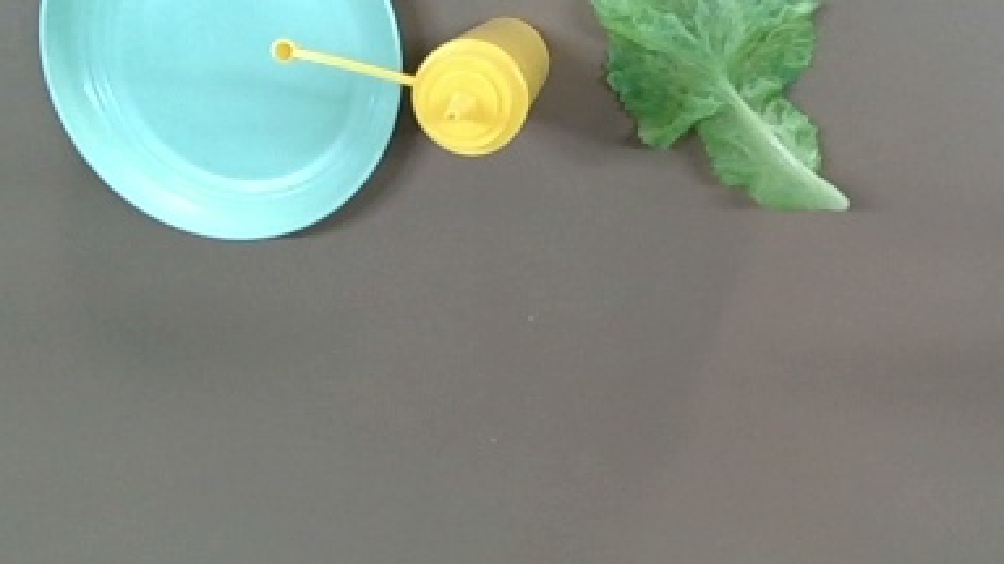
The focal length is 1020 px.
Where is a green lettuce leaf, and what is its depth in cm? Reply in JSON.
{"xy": [707, 11], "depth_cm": 51.8}
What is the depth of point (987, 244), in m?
0.558
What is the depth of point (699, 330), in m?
0.585
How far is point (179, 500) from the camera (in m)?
0.643
